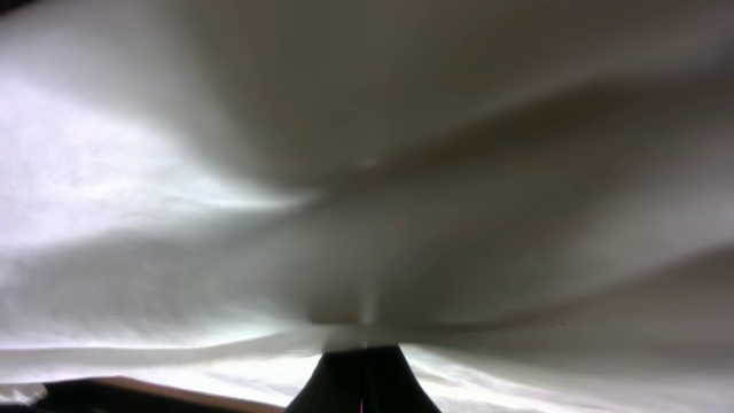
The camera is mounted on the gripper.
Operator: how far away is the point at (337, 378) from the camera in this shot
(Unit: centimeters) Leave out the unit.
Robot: 6.2
